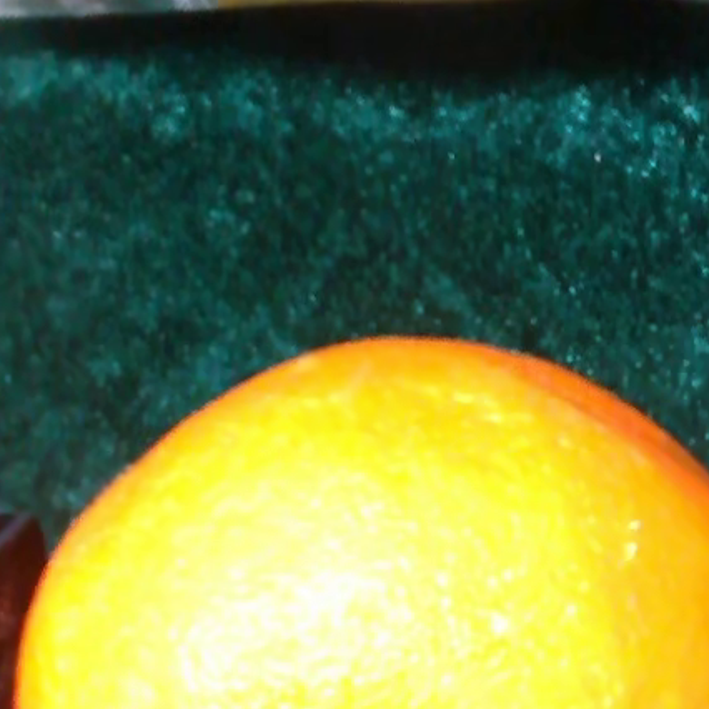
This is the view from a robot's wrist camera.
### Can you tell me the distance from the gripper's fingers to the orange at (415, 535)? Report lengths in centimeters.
4.5

